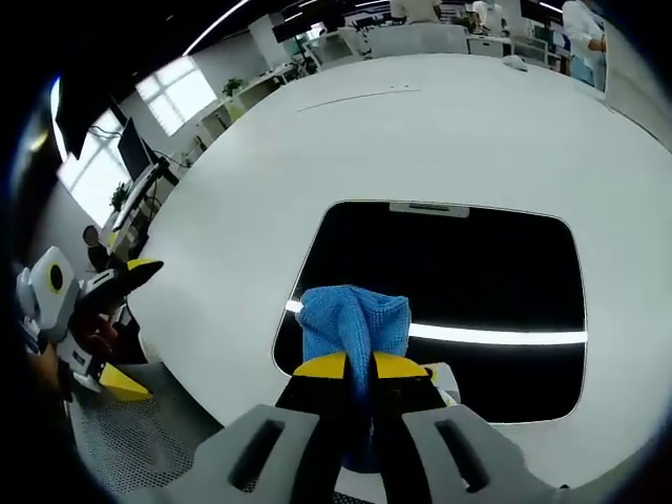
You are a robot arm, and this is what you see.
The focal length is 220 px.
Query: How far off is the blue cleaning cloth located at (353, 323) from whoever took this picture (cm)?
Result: About 11.0 cm.
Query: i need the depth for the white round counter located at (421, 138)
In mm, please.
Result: About 242 mm.
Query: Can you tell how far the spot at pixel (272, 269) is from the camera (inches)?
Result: About 8.0 in.
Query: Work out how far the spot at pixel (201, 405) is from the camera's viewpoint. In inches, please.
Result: About 5.8 in.
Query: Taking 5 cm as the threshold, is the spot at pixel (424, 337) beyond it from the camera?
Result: Yes.
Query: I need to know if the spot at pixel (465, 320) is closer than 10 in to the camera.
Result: Yes.
